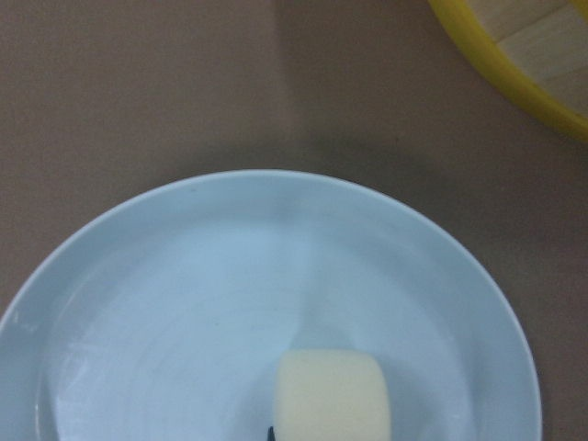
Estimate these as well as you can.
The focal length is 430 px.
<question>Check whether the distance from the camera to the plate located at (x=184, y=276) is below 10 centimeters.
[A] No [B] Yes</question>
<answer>A</answer>
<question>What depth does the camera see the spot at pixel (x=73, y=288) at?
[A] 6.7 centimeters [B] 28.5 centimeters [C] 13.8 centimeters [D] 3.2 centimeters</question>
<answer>C</answer>
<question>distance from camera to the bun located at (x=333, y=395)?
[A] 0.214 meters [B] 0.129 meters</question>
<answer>B</answer>
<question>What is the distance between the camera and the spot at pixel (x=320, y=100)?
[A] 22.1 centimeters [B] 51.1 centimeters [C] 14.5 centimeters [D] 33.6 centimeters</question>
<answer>C</answer>
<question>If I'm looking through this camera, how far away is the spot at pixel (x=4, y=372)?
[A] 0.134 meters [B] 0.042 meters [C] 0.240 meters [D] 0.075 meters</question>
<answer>A</answer>
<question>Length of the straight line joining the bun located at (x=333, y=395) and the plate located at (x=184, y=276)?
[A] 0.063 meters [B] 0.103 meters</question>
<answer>A</answer>
